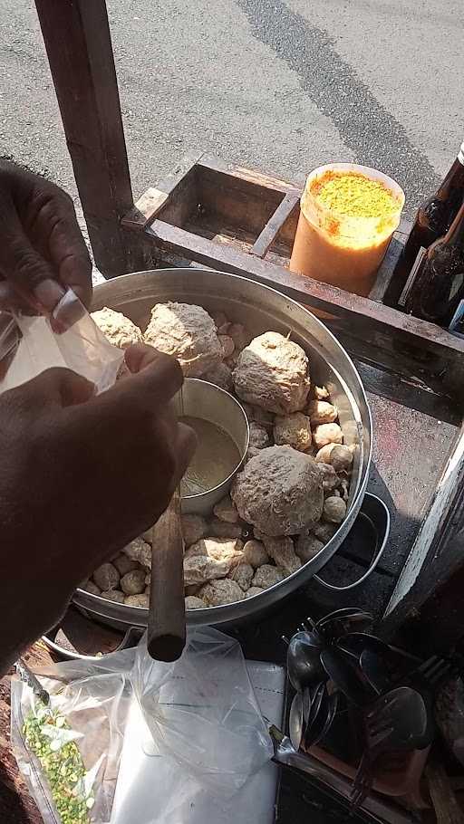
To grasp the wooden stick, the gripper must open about 2.6 cm.
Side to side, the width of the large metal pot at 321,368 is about 40.8 cm.
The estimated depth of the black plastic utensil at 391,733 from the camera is 64.5 cm.
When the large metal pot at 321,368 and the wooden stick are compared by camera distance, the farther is the large metal pot.
